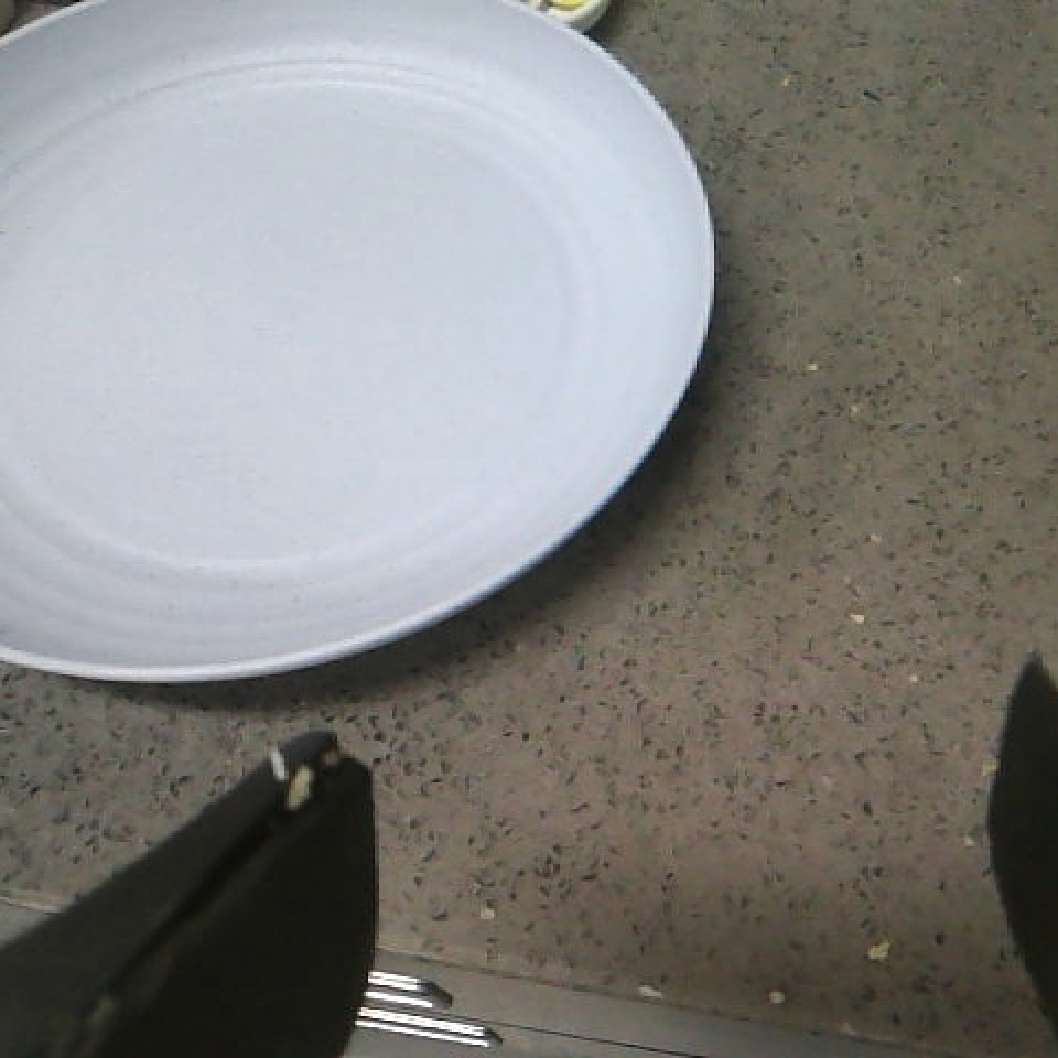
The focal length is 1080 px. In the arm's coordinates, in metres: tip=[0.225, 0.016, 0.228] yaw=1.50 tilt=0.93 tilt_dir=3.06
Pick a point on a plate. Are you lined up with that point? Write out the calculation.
Plate: pixel (336, 285)
Where the gripper would land if it went straight down: (675, 985)
Offset right in the picture ≈ -0.091 m
Offset up in the picture ≈ 0.180 m
Picture right, in the arm's axes = (cos(yaw), sin(yaw)) = (cos(1.50), sin(1.50)) = (0.071, 0.997)
Picture up, in the arm's axes = (-sin(yaw), cos(yaw)) = (-0.997, 0.071)
Move = offset right × picture right + offset up × picture up = -0.091 × (0.071, 0.997) + 0.180 × (-0.997, 0.071) = (-0.186, -0.078) m
Goal = tip + move = (0.225, 0.016) + (-0.186, -0.078) = (0.039, -0.062) m
Length of the move = √((-0.186)² + (-0.078)²) = 0.202 m
Lined up (within 0.02 m)? 0.202 ≥ 0.02, so no
